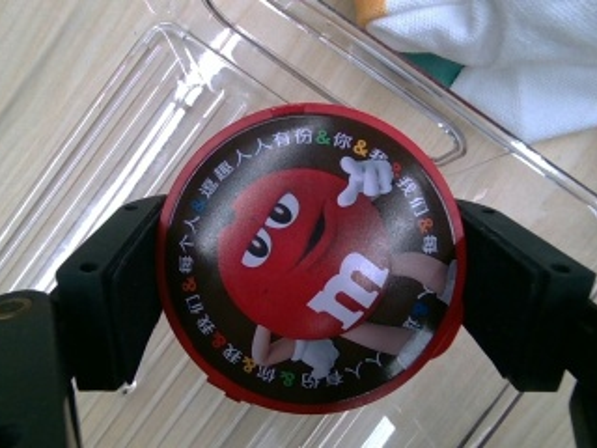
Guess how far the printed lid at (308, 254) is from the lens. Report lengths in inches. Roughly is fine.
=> 3 inches
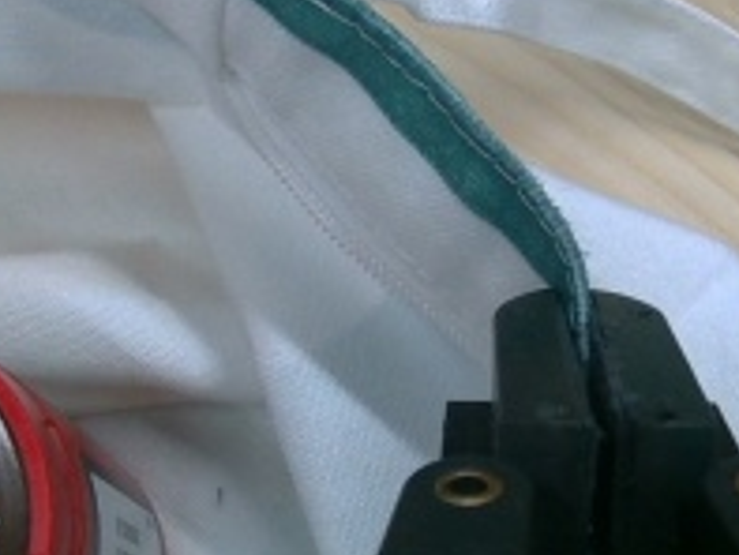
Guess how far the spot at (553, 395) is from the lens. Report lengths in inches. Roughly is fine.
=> 3 inches
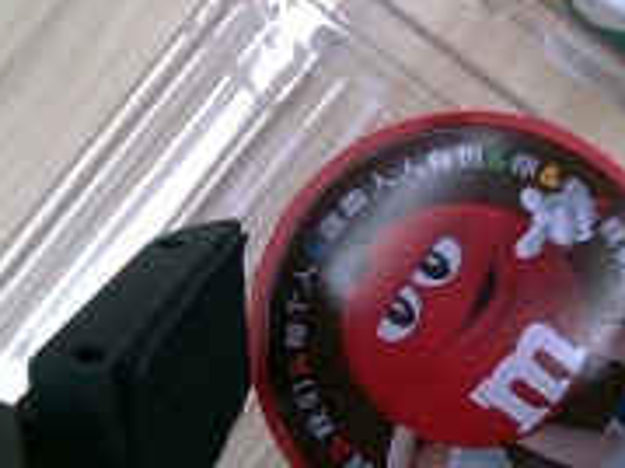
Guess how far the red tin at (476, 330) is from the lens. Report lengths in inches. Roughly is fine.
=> 4 inches
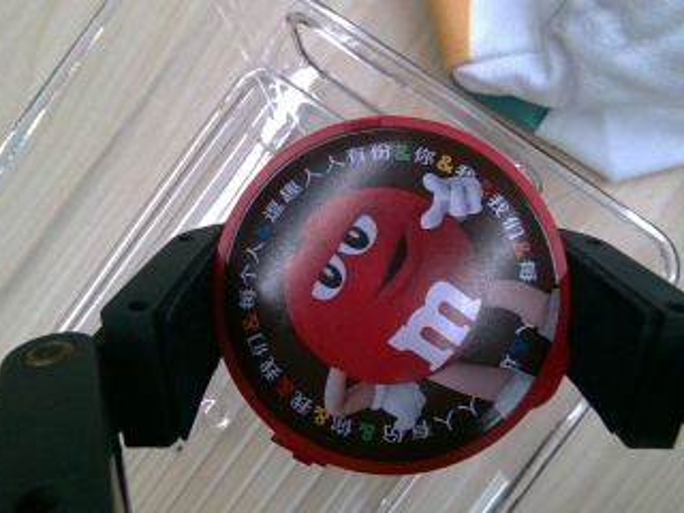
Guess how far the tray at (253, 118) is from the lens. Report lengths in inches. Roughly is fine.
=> 8 inches
